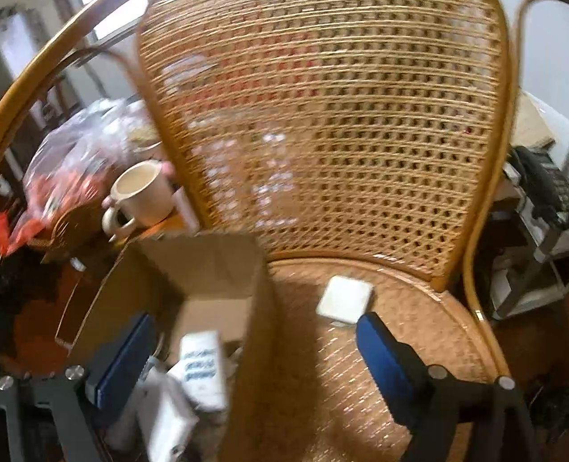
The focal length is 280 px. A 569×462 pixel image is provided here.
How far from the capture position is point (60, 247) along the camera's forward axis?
389 millimetres

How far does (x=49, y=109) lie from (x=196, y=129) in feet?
6.023

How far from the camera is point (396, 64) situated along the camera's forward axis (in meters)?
0.191

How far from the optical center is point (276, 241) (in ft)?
1.121

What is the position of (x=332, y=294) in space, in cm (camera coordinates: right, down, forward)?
(5.1, 6.5, 27.7)

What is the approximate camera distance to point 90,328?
194 millimetres

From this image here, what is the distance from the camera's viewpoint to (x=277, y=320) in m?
0.258

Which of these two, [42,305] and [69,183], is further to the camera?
[42,305]

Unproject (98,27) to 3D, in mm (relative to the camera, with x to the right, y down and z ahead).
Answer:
(-1433, -1687, 1379)

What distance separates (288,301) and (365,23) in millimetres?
298

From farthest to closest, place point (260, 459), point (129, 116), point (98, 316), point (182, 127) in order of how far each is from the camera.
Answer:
point (129, 116), point (182, 127), point (98, 316), point (260, 459)

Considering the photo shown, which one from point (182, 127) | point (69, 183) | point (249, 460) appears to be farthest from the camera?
point (69, 183)

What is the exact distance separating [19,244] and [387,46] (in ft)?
2.039

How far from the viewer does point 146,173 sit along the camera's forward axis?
0.453 meters

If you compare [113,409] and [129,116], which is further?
[129,116]

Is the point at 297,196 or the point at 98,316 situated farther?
the point at 297,196

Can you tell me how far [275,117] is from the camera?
24.9cm

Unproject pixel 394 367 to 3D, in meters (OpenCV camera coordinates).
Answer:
(0.039, 0.046, 0.081)

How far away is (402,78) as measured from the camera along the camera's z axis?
0.644ft

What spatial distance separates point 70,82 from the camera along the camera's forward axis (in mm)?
1573

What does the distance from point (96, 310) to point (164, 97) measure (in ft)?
0.748

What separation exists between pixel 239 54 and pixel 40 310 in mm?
1535

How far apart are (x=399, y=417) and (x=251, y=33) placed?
285 millimetres
